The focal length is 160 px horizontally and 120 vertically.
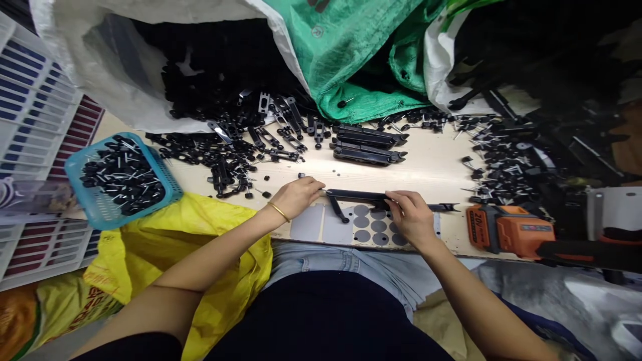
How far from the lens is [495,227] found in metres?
0.29

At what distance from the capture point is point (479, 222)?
12.12 inches

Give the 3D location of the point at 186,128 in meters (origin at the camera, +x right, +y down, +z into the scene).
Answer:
(-0.302, -0.162, 0.357)

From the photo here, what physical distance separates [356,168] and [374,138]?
0.09 metres

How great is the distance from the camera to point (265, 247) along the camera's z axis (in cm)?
32.4

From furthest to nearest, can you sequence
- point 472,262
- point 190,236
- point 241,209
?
point 190,236 > point 472,262 > point 241,209

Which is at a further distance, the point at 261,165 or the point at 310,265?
the point at 261,165

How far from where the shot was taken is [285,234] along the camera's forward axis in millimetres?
352

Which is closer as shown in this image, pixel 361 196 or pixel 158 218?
pixel 361 196

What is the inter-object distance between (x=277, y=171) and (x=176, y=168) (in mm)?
261

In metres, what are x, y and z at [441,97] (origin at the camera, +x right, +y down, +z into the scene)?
(0.266, -0.244, 0.342)

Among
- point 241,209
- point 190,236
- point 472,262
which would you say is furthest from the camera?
point 190,236

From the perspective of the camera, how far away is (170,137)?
0.40 metres

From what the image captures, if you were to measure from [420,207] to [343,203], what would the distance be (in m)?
0.15

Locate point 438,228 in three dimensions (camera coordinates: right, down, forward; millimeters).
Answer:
(252, 127, 334)

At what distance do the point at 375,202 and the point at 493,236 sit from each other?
0.22 metres

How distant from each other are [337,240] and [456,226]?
0.26 metres

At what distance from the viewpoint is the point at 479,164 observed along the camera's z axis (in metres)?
0.35

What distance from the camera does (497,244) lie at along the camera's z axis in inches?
11.08

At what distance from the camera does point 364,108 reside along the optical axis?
1.209 ft

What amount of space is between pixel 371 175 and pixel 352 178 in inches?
1.87

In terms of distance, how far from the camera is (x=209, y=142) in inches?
15.27

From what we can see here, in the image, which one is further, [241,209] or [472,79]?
[472,79]
